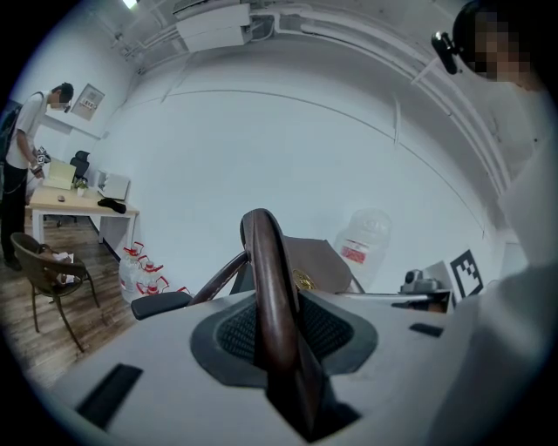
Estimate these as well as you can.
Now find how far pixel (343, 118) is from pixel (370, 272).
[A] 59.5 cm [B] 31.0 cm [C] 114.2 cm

[C] 114.2 cm

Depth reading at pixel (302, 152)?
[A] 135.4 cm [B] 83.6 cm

[B] 83.6 cm

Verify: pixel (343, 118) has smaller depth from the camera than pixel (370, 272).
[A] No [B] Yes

[A] No

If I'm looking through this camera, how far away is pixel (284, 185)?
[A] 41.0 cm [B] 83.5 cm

[B] 83.5 cm

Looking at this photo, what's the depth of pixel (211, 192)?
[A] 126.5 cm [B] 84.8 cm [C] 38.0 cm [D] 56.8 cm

[B] 84.8 cm

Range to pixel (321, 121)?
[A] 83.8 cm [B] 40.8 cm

[A] 83.8 cm

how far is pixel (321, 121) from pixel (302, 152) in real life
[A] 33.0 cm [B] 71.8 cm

[A] 33.0 cm

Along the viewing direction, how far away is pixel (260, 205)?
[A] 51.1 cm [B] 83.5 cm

[B] 83.5 cm

